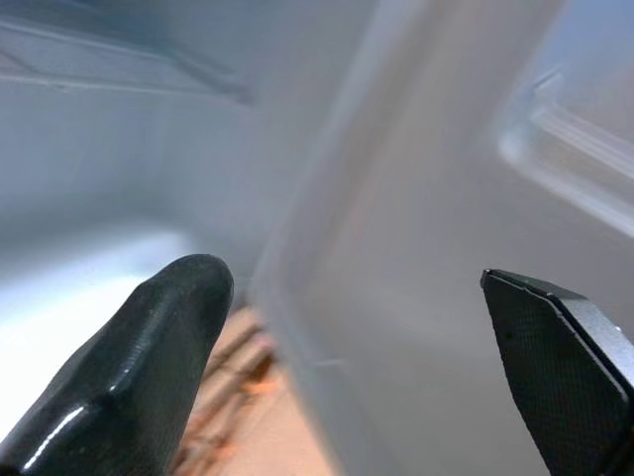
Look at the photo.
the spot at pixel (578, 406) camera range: 7 centimetres
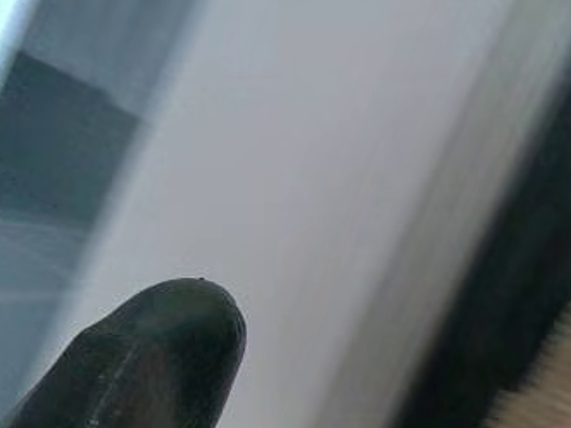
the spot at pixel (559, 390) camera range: 9 centimetres
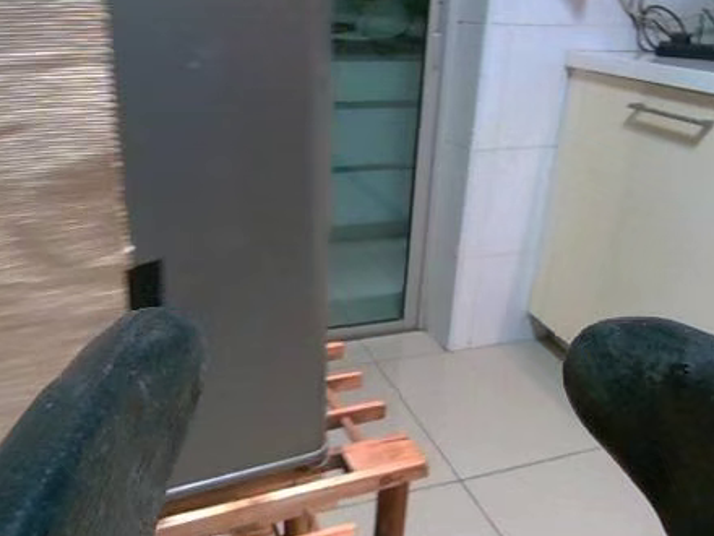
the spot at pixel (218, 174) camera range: 30 centimetres
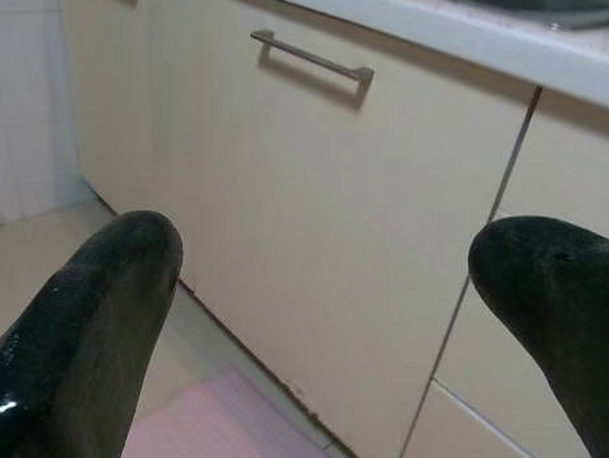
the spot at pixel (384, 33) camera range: 52 centimetres
